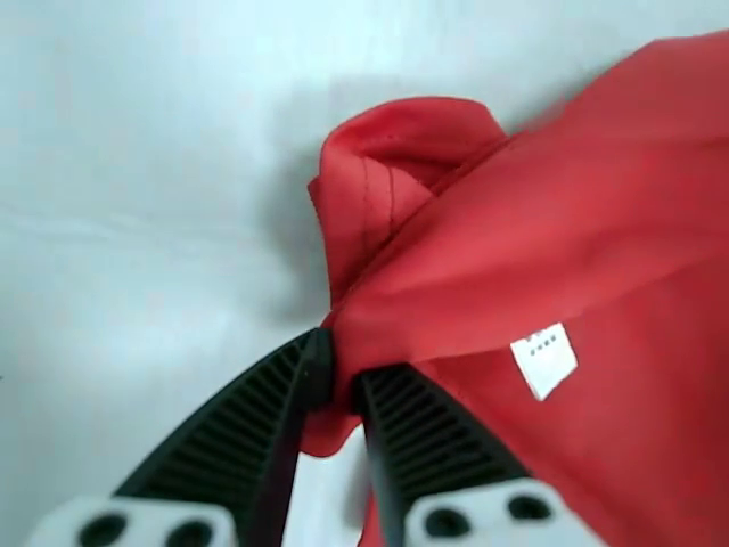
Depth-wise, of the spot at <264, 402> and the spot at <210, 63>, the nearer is the spot at <264, 402>.
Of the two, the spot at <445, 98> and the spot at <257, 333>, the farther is the spot at <257, 333>.
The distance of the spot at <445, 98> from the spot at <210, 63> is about 67 mm.
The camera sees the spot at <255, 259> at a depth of 155 mm.
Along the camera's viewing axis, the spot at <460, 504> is 76 mm out.
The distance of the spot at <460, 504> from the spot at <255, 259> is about 100 mm.
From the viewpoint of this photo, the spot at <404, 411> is 103 mm away.
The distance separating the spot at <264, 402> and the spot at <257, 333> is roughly 58 mm.
